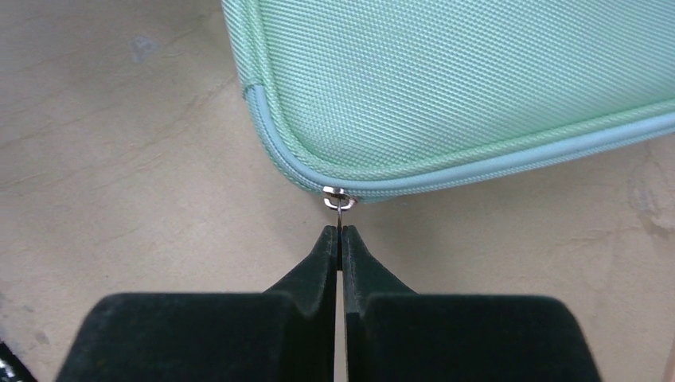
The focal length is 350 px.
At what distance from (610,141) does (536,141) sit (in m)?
0.029

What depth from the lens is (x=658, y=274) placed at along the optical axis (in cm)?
21.7

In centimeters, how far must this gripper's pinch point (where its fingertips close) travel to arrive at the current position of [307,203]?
6.8

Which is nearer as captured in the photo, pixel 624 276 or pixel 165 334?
pixel 165 334

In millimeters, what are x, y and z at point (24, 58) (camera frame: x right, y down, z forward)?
(-197, -85, 211)

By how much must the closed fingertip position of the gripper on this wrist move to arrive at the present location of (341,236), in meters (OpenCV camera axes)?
(0.001, 0.000, -0.021)

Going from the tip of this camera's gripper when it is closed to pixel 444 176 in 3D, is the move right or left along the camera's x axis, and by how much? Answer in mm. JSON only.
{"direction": "right", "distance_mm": 38}

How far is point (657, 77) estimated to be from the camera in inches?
5.23

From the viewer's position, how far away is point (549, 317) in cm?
3.3

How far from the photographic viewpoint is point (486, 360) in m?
0.031

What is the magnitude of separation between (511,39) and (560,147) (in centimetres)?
4.4

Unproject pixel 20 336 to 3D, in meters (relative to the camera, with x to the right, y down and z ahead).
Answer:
(-0.197, 0.085, 0.209)

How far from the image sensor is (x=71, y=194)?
0.210 metres

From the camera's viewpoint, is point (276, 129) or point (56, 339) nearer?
point (276, 129)

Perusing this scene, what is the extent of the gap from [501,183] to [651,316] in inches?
5.04

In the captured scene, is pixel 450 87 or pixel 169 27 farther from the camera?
pixel 169 27

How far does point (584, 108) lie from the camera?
12.9cm

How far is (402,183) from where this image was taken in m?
0.125

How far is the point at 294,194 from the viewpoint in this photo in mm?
213

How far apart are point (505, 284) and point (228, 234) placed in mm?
175

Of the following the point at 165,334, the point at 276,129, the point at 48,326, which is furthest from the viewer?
the point at 48,326

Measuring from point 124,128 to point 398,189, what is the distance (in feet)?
0.596

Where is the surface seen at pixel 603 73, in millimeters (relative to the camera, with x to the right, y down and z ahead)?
(98, -47, 130)

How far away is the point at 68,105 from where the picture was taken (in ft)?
0.692

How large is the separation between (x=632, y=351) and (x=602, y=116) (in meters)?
0.176

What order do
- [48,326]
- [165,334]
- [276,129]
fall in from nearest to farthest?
[165,334] → [276,129] → [48,326]

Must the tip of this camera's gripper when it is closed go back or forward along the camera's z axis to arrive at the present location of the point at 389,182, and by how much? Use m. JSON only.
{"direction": "back", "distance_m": 0.026}
